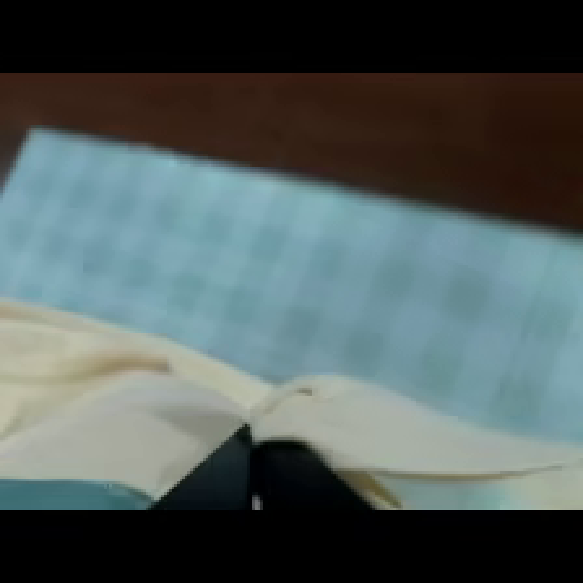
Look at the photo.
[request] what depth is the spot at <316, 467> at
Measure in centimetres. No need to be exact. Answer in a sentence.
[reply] The spot at <316, 467> lies at roughly 16 cm from the camera.
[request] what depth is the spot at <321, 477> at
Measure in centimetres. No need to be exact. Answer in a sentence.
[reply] The spot at <321, 477> lies at roughly 15 cm from the camera.
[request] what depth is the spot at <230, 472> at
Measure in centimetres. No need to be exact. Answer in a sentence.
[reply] The spot at <230, 472> lies at roughly 15 cm from the camera.
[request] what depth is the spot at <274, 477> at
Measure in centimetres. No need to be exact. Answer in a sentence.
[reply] The spot at <274, 477> lies at roughly 16 cm from the camera.
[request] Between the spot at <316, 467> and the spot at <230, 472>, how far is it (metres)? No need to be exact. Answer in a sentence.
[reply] The segment joining the spot at <230, 472> and the spot at <316, 467> has a length of 0.02 m.
